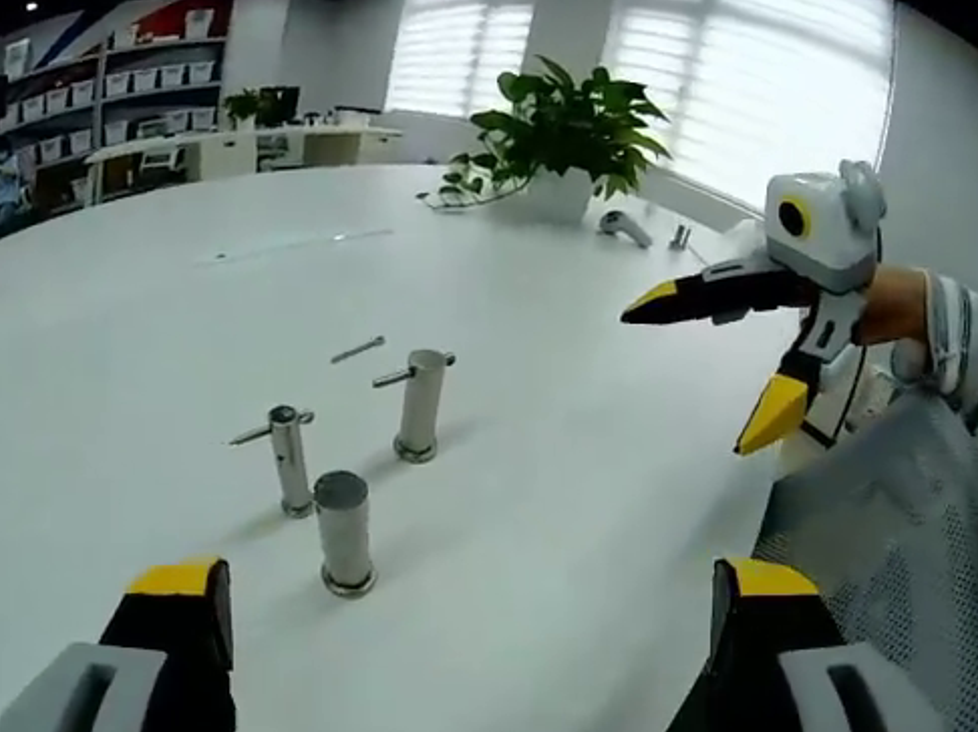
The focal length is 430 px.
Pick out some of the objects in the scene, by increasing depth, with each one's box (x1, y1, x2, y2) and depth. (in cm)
1. silver metal cylinder: [314, 471, 376, 597]; 13.9 cm
2. silver metal cylinder: [268, 406, 314, 519]; 16.5 cm
3. green potted plant: [435, 56, 670, 221]; 71.4 cm
4. green potted plant: [223, 88, 260, 131]; 238.7 cm
5. white storage bin: [159, 64, 185, 88]; 286.3 cm
6. white storage bin: [165, 111, 189, 135]; 321.5 cm
7. white storage bin: [189, 107, 217, 131]; 341.4 cm

